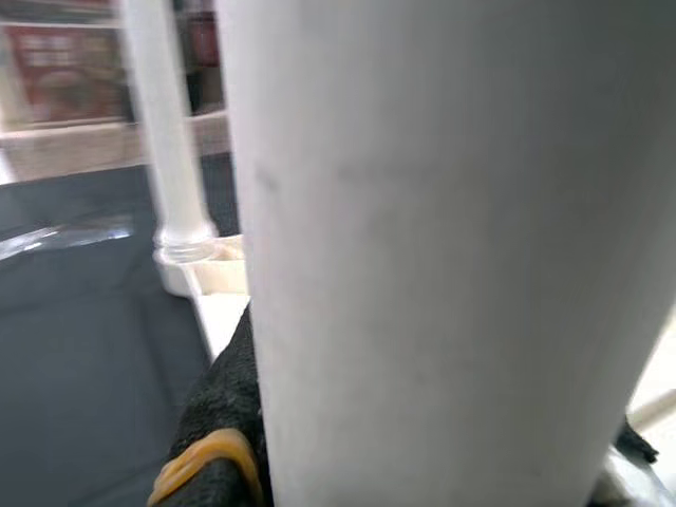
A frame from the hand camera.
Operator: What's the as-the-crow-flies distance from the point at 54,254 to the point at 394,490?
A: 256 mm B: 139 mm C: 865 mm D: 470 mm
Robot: D
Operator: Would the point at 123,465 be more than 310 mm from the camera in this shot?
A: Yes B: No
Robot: B
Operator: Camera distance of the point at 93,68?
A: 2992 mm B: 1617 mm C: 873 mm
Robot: C
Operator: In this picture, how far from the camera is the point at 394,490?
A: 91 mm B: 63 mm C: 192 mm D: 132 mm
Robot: B
